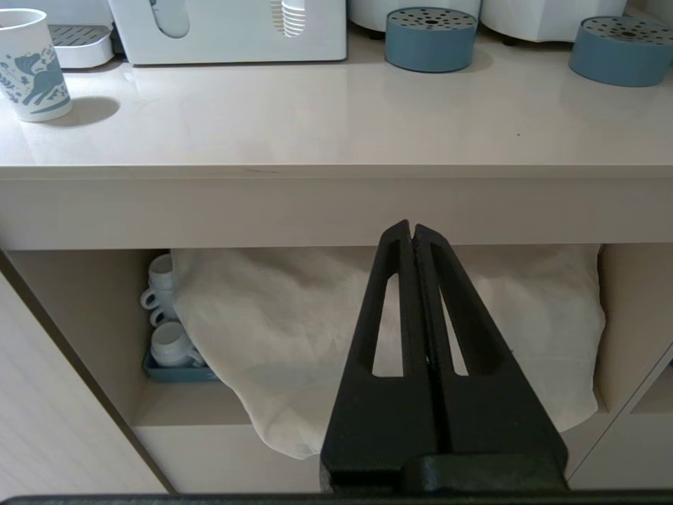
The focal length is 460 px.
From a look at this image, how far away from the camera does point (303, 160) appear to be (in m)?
0.42

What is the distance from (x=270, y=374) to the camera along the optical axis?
29.82 inches

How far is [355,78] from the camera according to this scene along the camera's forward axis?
56.2 cm

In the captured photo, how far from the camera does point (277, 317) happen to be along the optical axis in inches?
28.79

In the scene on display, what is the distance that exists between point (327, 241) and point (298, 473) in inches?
23.09

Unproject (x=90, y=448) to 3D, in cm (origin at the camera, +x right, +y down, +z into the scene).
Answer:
(-40.1, 32.2, 77.5)

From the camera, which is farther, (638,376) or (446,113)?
(638,376)

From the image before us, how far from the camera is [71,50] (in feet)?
1.91

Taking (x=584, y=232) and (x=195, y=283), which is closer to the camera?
(x=584, y=232)

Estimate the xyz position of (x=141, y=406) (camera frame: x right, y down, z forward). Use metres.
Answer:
(-0.323, 0.258, 0.785)

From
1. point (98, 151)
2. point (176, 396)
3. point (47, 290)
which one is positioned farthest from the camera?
point (176, 396)

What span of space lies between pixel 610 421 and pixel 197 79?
0.83 m

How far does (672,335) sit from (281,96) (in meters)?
0.61

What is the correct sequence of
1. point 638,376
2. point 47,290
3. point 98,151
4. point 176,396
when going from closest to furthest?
1. point 98,151
2. point 47,290
3. point 638,376
4. point 176,396

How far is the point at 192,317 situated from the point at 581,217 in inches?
22.99

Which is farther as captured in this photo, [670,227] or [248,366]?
[248,366]

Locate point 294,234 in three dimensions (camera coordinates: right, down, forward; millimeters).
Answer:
(-42, -19, 478)

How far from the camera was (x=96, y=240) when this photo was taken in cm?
49.0

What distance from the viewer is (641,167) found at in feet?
1.33

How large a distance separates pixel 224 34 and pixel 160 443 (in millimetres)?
653

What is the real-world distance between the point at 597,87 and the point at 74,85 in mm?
628

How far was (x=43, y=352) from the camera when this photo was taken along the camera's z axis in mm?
607

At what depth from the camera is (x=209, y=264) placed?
749 mm
